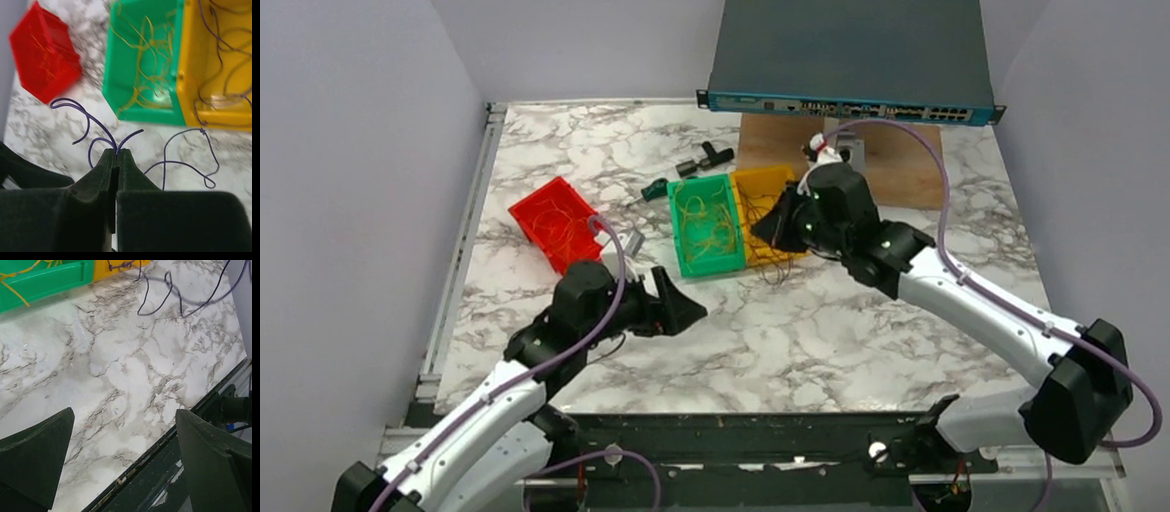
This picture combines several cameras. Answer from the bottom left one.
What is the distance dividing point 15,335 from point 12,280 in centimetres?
6.1

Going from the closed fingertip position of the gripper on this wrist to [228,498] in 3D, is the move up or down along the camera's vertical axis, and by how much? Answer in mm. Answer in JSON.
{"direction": "down", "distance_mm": 19}

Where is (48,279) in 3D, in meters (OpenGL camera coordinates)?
(-0.079, 0.108, -0.211)

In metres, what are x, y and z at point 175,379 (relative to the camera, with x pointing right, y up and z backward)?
(0.100, 0.014, -0.410)

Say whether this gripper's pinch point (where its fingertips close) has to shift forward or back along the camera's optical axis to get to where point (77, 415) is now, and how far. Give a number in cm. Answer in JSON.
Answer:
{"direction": "forward", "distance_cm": 11.8}

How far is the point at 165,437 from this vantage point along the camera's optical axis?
1.229 feet

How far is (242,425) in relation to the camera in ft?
1.860

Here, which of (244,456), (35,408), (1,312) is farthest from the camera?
(35,408)

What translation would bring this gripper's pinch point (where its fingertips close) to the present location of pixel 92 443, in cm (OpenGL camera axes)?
(-4.5, -5.6, -12.8)

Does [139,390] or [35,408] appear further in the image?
[139,390]

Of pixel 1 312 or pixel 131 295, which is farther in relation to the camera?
pixel 131 295

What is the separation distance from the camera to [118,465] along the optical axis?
30.1 centimetres

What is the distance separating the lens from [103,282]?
1.025 ft

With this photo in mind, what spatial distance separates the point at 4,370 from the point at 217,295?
57.7 centimetres

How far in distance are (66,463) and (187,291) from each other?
44.1 centimetres

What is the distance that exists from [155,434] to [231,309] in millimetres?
516

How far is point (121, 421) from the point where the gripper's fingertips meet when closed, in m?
0.166

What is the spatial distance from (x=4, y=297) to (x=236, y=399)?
1.619 feet

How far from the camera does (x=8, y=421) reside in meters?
0.216

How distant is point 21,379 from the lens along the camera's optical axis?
22.8cm

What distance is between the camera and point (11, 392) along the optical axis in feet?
0.724

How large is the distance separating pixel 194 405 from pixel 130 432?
194 mm

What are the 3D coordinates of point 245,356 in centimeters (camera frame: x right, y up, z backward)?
(41.0, 10.1, -68.1)

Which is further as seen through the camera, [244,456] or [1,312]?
[1,312]

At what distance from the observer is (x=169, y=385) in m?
0.397

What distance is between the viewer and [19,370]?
8.96 inches

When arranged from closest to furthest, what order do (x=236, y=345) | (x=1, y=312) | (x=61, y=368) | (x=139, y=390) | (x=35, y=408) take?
(x=1, y=312) < (x=35, y=408) < (x=61, y=368) < (x=139, y=390) < (x=236, y=345)
